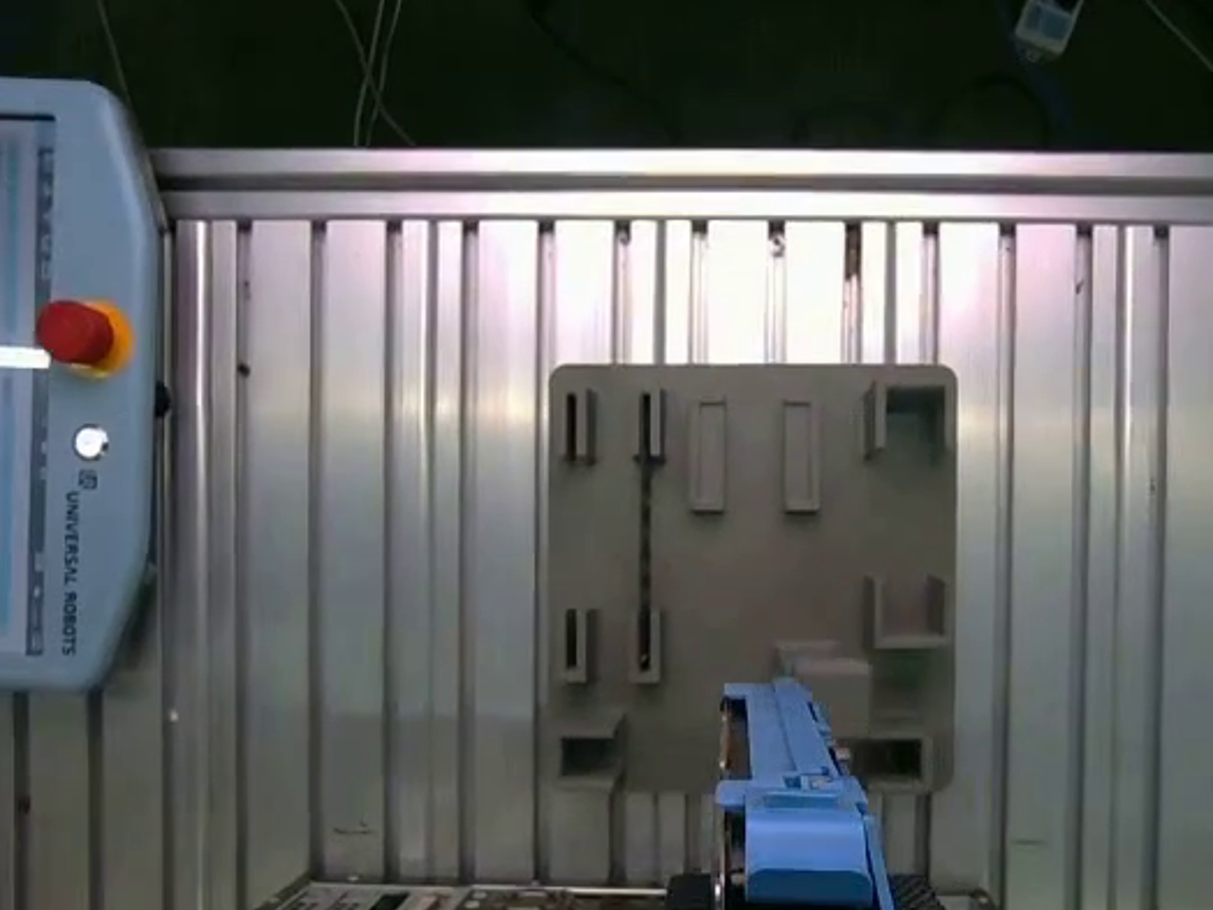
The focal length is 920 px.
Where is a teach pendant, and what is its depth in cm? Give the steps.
Location: (68, 392)
Endpoints: (81, 82), (81, 691)
Size in the image = 691 - 82 = 609 px
True size: about 29.4 cm
Depth = focal length * true size / size in the image = 920 * 29.4 / 609 = 44.4 cm
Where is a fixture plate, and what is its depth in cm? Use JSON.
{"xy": [753, 580], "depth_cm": 46.9}
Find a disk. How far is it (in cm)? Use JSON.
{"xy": [797, 806], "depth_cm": 14.1}
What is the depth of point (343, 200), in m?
0.478
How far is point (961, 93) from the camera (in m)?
1.287
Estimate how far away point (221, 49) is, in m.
1.322
